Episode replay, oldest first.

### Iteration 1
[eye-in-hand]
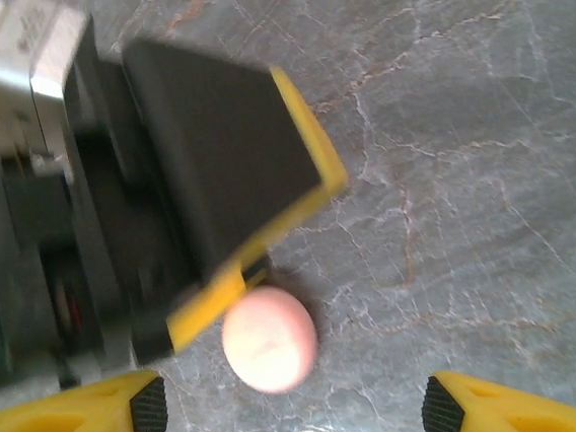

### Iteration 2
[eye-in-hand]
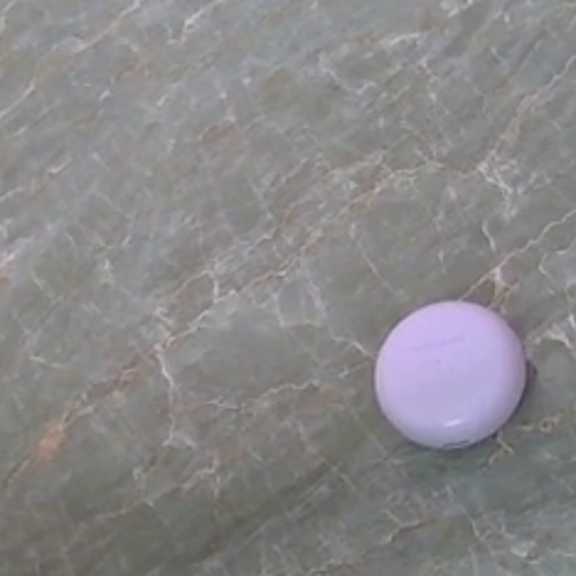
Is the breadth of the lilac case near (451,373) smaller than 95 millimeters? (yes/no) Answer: Yes.
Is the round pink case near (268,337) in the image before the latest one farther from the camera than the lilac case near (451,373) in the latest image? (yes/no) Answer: No.
